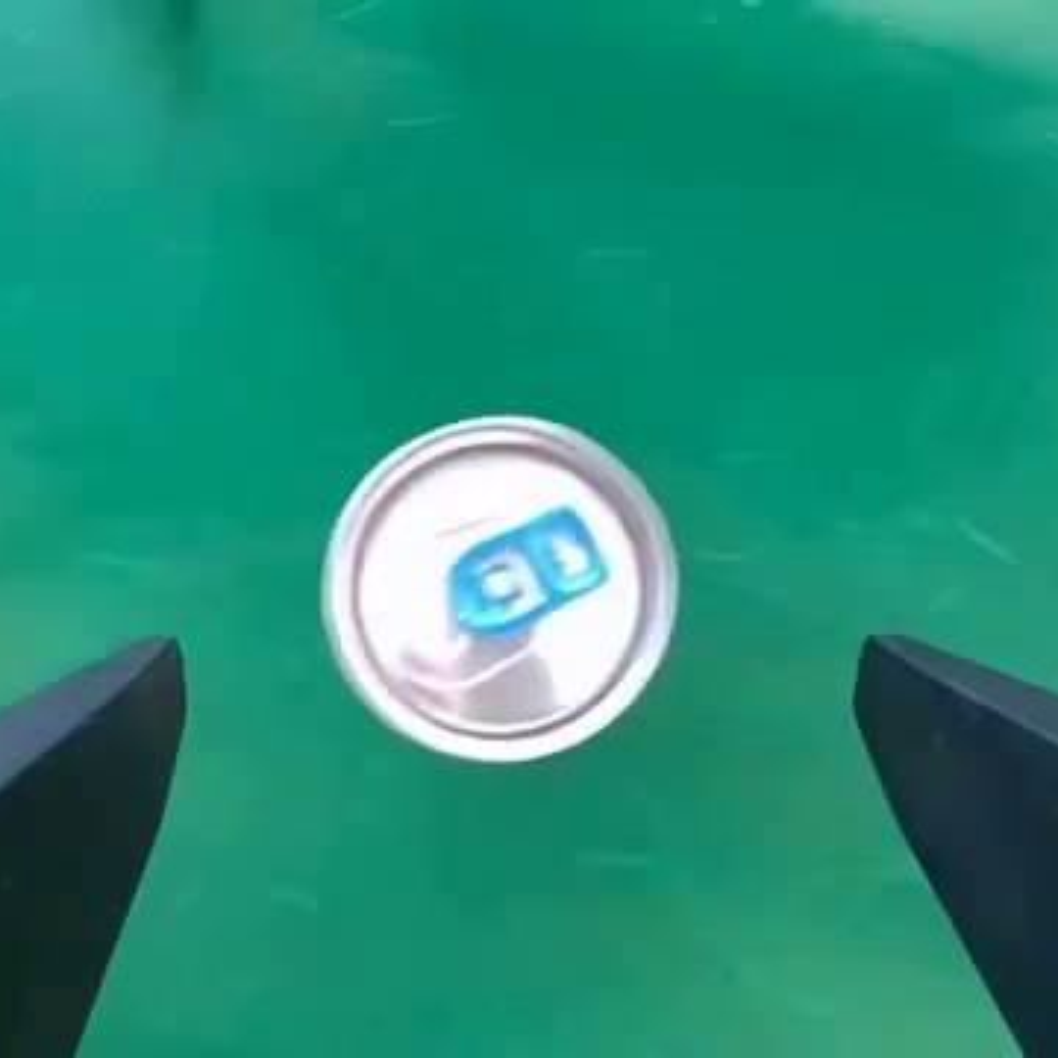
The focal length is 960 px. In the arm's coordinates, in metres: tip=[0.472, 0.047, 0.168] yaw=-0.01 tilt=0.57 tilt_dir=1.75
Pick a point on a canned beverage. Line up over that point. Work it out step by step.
Canned beverage: pixel (501, 583)
Going straight down, the gripper lands at: (554, 698)
Error right in the picture ≈ -0.008 m
Error up in the picture ≈ 0.018 m
Picture right, in the arm's axes = (cos(yaw), sin(yaw)) = (cos(-0.01), sin(-0.01)) = (1.000, -0.010)
Picture up, in the arm's axes = (-sin(yaw), cos(yaw)) = (0.010, 1.000)
Move = error right * picture right + error up * picture up = -0.008 * (1.000, -0.010) + 0.018 * (0.010, 1.000) = (-0.008, 0.018) m
New position = tip + move = (0.472, 0.047) + (-0.008, 0.018) = (0.464, 0.065) m
Length of the move = sqrt((-0.008)^2 + 0.018^2) = 0.01970 m
Already lined up (within 0.02 m)? 0.01970 < 0.02, so yes
